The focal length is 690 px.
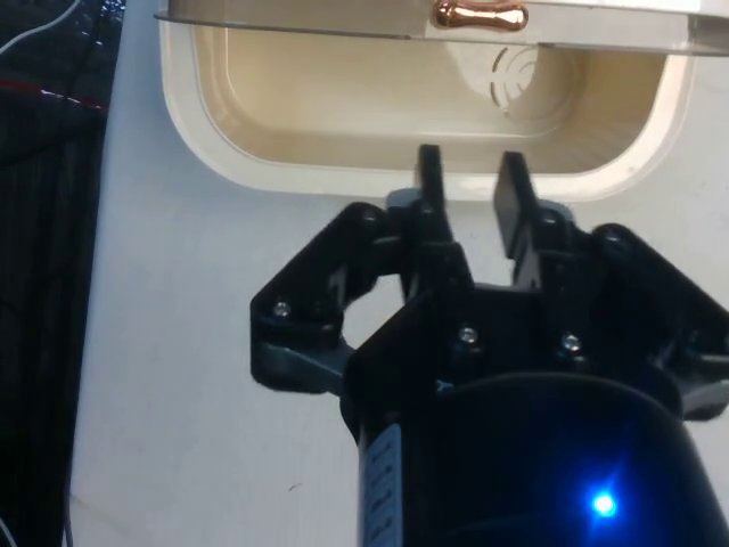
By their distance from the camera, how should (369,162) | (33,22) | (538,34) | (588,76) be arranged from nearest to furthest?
(538,34) → (369,162) → (588,76) → (33,22)

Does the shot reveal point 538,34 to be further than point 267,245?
No

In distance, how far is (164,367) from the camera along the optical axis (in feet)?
2.208

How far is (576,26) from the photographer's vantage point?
329mm

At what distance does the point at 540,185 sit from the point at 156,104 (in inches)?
12.86

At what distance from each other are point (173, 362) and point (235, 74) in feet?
0.913

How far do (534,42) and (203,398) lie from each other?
0.485m

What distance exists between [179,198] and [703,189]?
18.53 inches

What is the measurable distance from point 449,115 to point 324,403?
303mm

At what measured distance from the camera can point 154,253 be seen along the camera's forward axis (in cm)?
63.4

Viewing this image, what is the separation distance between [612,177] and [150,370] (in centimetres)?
45.3

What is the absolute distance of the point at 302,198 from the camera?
0.621 m

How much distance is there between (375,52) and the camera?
0.577 m

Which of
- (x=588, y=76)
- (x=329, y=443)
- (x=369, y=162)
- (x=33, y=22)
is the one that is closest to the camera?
(x=369, y=162)

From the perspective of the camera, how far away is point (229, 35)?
56.6cm

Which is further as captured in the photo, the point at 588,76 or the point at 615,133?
the point at 588,76

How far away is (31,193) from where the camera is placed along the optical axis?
4.265 feet

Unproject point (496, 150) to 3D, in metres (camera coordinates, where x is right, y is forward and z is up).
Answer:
(0.111, 0.593, 0.115)

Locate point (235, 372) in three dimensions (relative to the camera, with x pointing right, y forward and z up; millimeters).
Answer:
(-129, 678, -84)

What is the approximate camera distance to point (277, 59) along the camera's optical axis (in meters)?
0.575

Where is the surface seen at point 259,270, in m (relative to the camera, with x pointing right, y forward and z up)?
(-0.100, 0.643, 0.014)

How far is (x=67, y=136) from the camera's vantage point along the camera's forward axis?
1.158 meters

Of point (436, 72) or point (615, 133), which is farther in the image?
point (436, 72)
